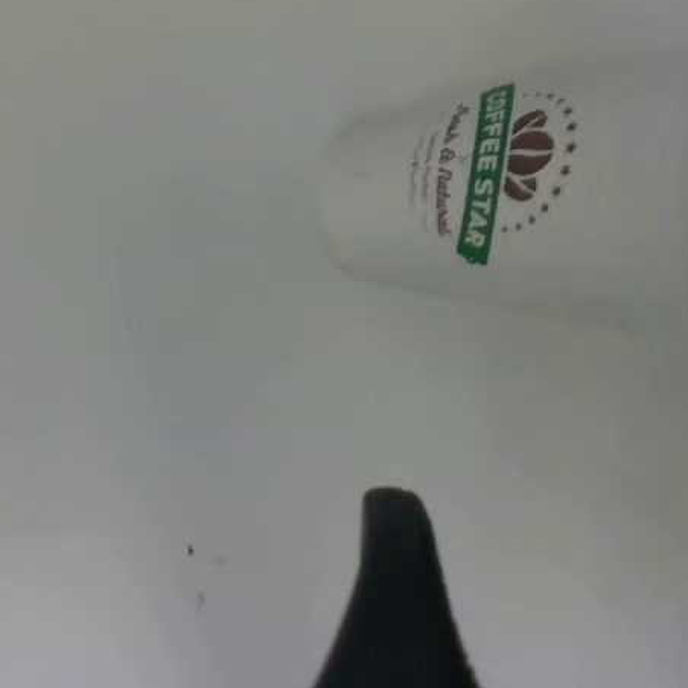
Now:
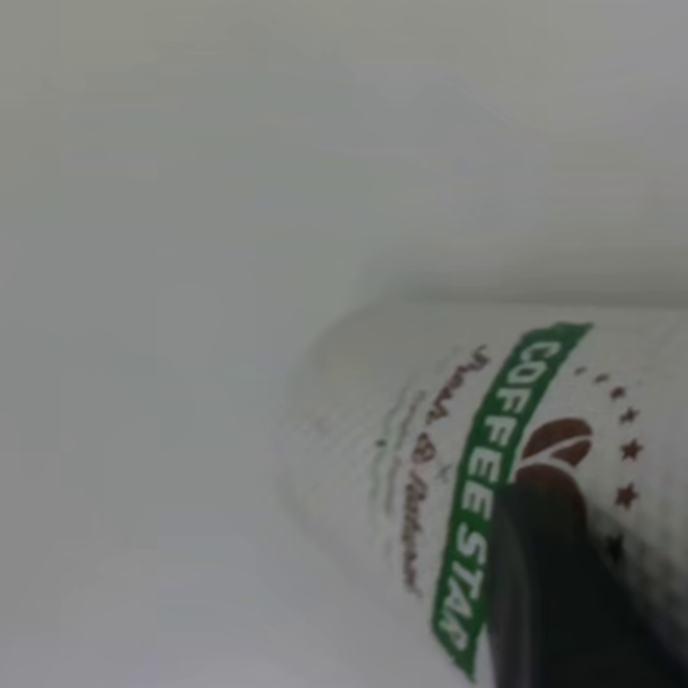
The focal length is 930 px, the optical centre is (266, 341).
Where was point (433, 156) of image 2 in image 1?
[394, 41]
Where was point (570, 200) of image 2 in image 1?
[476, 69]
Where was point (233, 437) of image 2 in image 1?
[238, 226]
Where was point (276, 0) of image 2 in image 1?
out of view
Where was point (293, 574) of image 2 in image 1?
[278, 312]
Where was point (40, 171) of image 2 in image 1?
[83, 40]
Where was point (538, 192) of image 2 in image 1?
[458, 64]
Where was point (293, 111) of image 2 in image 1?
[300, 8]
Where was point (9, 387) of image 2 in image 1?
[40, 203]
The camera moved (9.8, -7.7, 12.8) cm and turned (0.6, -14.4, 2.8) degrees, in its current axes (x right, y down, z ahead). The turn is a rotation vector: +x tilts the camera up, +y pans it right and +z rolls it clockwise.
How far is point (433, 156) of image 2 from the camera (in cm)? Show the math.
Match in image 1: (394, 41)
Lens distortion: small
Without the rotation = (394, 41) rotated by (-0.6, 14.4, -2.8) degrees = (629, 20)
Disparity in x = 629 - 433 = 196 px
Pixels from centre = 629 - 266 = 363 px
Depth = (focal length × move right - pixels from centre × move ahead) / disparity = (930 × 9.8 - 363 × 12.8) / 196 = (9114 - 4646.4) / 196 = 4467.6 / 196 = 22.8 cm
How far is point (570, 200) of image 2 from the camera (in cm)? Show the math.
Match in image 1: (476, 69)
Lens distortion: small
Without the rotation = (476, 69) rotated by (-0.6, 14.4, -2.8) degrees = (726, 38)
Disparity in y = 38 - 200 = -162 px
Pixels from centre = 38 - 341 = -303 px
Depth = (focal length × move down - pixels from centre × move ahead) / disparity = (930 × (-7.7) - (-303) × 12.8) / (-162) = (-7161 - (-3878.4)) / (-162) = -3282.6 / (-162) = 20.3 cm
